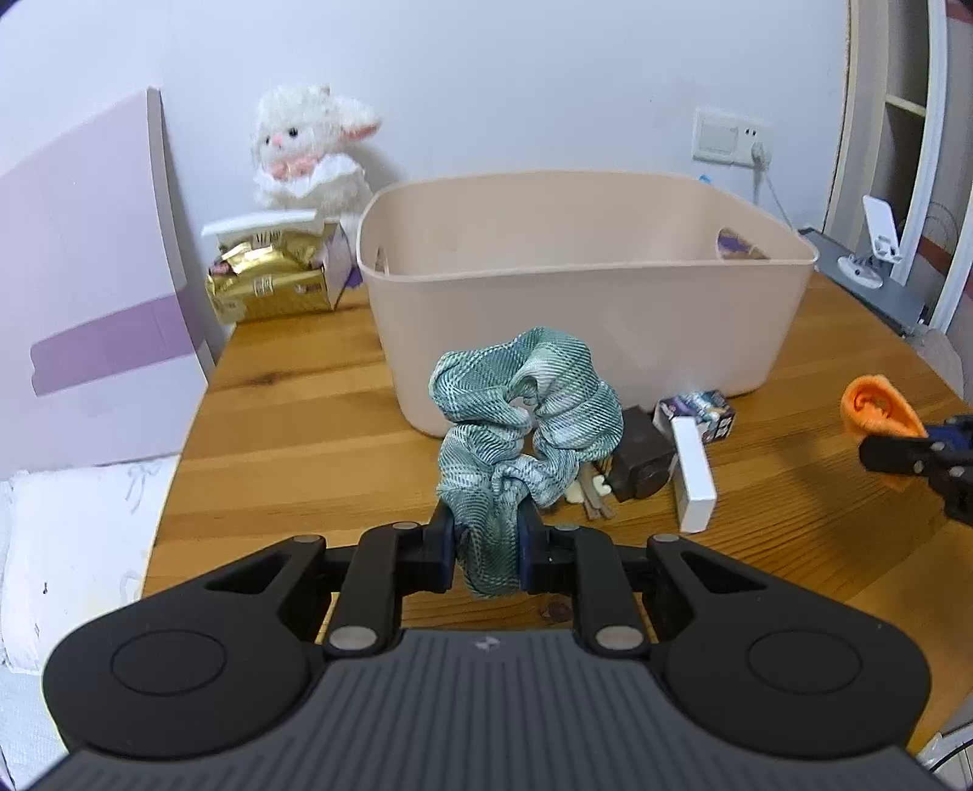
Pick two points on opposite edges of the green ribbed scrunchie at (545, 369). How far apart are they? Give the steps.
True size ≈ 6.3 cm
Edges: (439, 483), (622, 432)
Size in pixels = sqrt((622 - 439)^2 + (483 - 432)^2) = 190 px
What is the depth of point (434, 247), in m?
0.392
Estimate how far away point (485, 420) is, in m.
0.145
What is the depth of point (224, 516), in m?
0.249
